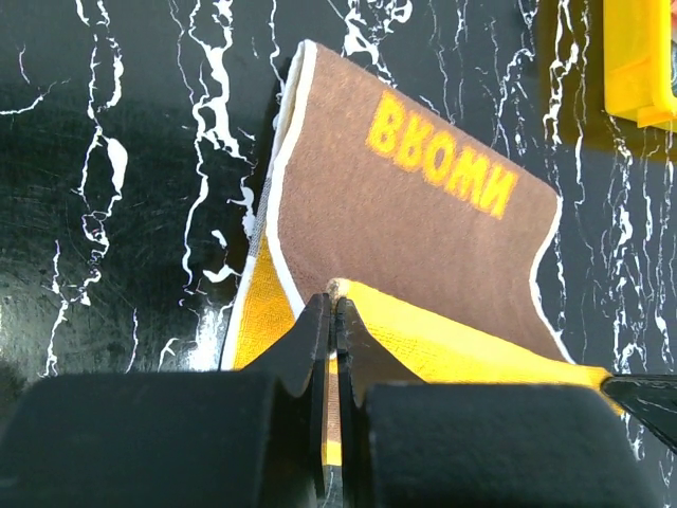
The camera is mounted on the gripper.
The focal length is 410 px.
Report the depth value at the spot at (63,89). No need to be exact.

roughly 20 centimeters

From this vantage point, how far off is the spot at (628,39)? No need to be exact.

roughly 40 centimeters

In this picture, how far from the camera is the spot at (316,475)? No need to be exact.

roughly 7 centimeters

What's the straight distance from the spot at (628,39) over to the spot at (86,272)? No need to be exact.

roughly 51 centimeters

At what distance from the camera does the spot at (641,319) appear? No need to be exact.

roughly 47 centimeters

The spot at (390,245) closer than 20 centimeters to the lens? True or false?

false

